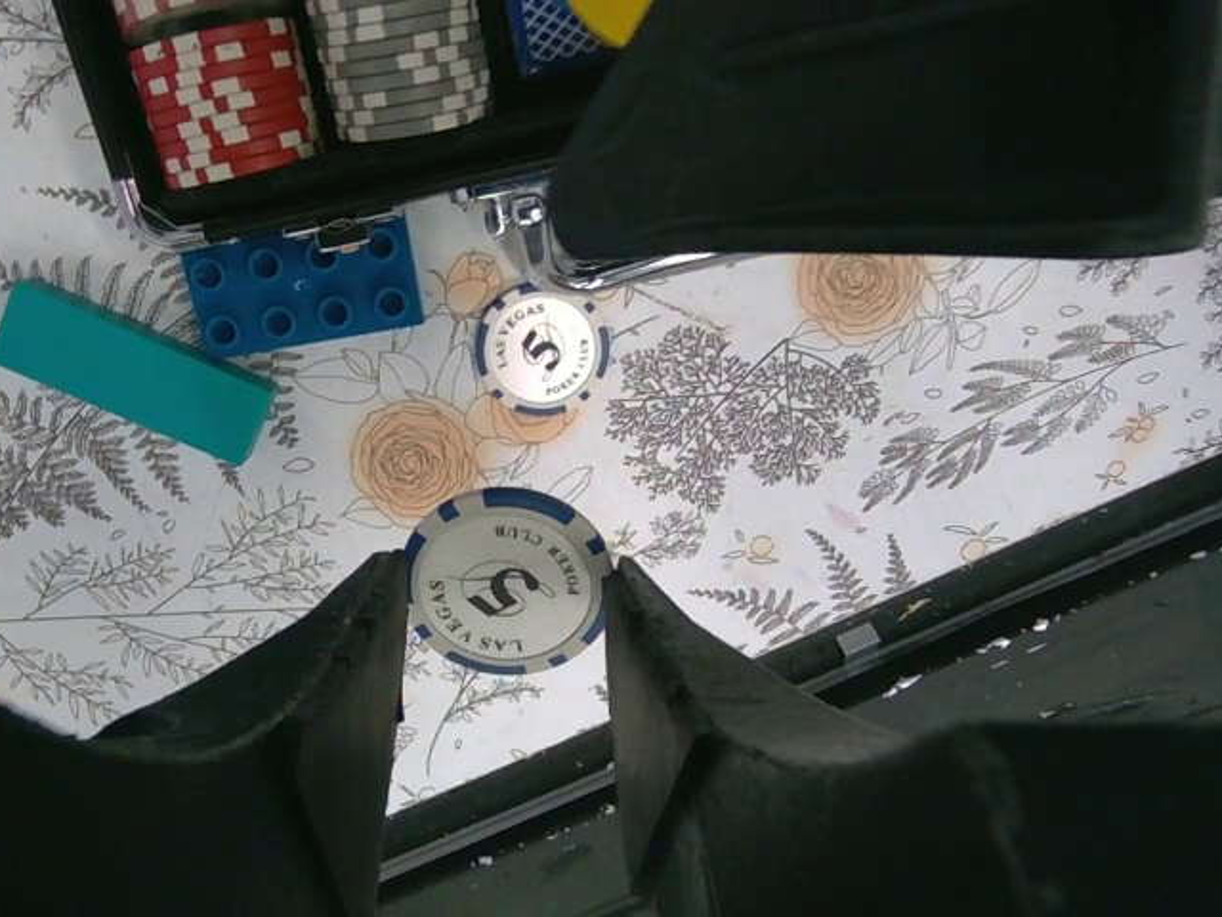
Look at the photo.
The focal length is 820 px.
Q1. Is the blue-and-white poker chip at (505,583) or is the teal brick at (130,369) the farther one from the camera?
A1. My answer is the teal brick.

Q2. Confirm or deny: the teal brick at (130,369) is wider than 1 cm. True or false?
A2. true

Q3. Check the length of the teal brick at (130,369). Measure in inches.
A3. Somewhere around 3.0 in.

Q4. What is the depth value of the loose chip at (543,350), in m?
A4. The depth is 0.246 m.

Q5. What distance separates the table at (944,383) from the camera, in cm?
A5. About 25.8 cm from the camera.

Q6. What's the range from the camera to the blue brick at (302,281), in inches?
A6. It's about 9.0 in away.

